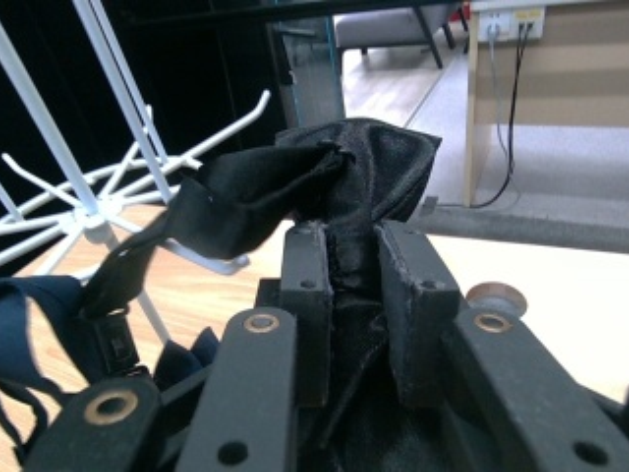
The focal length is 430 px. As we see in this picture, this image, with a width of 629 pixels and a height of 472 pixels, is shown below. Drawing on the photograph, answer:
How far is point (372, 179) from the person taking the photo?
0.120 m

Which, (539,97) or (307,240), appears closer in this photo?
(307,240)

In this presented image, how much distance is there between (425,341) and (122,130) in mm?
1478

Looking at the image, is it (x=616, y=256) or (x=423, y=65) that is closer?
(x=616, y=256)

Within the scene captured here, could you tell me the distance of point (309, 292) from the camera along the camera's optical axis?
0.253 ft

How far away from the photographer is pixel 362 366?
0.090m

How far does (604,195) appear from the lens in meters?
1.458

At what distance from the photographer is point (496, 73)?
124.0 cm

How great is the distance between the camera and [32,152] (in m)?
1.107

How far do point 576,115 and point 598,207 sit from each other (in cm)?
37.2

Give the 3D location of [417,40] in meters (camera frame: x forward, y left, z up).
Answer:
(2.806, -0.683, 1.292)

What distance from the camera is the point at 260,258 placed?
46.7 cm

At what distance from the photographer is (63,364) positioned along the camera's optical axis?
390 mm

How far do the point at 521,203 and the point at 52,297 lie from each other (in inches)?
63.47

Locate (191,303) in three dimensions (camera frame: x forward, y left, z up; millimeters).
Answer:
(428, 122, -68)

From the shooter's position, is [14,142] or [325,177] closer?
[325,177]

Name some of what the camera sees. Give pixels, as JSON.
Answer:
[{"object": "white wire rack", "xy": [42, 115]}, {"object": "bow tie", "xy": [335, 181]}]
